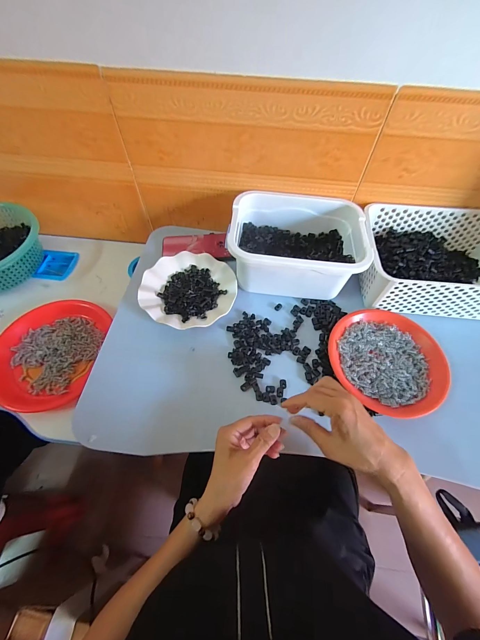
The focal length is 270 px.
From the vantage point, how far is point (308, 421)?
13.84 inches

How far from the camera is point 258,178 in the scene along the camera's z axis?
532mm

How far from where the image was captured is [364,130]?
0.443 meters

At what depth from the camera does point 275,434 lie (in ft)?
1.188

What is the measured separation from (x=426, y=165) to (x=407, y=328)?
0.291 meters

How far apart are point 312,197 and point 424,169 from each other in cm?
19.5

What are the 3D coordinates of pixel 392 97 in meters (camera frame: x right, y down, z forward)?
(0.229, -0.333, 0.405)

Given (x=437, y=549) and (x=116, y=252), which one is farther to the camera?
(x=116, y=252)

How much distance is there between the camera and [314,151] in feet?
1.570

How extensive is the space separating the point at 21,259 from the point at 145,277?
11.16 inches

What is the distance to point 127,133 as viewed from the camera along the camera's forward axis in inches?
18.99

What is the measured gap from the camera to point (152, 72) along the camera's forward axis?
404mm

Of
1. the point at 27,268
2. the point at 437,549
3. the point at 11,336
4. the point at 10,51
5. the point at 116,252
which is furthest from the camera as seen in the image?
the point at 10,51

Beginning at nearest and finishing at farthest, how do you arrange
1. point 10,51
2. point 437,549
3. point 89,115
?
point 437,549
point 89,115
point 10,51

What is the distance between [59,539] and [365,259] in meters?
1.141

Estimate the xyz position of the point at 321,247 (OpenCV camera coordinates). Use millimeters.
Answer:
(174, -154, 575)

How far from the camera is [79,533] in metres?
0.828

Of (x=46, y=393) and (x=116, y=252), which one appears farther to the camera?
(x=116, y=252)

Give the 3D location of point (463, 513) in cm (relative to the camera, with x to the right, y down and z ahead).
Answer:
(54.4, 47.0, 65.7)

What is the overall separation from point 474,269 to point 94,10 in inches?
57.89

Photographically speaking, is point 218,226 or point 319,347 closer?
point 319,347

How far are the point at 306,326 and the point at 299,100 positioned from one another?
1.213 feet

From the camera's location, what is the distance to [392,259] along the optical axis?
0.535m
